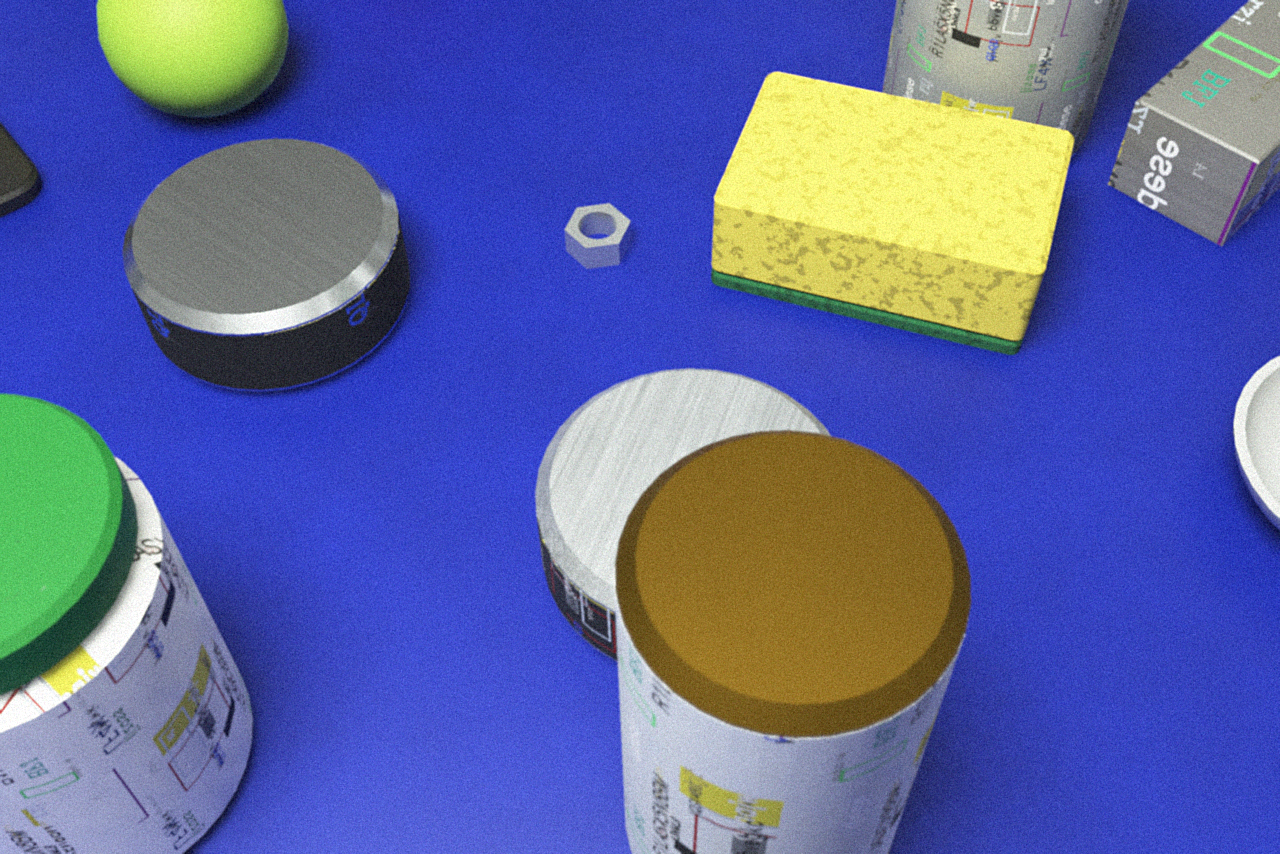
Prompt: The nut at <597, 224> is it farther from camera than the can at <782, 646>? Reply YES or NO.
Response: YES

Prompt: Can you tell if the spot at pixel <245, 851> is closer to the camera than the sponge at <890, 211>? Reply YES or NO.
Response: YES

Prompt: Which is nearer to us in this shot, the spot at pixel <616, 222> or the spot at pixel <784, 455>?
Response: spot at pixel <784, 455>

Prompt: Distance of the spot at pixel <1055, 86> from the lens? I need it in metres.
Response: 0.459

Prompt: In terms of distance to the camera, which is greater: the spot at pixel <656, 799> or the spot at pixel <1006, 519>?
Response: spot at pixel <1006, 519>

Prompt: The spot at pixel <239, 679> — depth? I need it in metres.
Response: 0.362

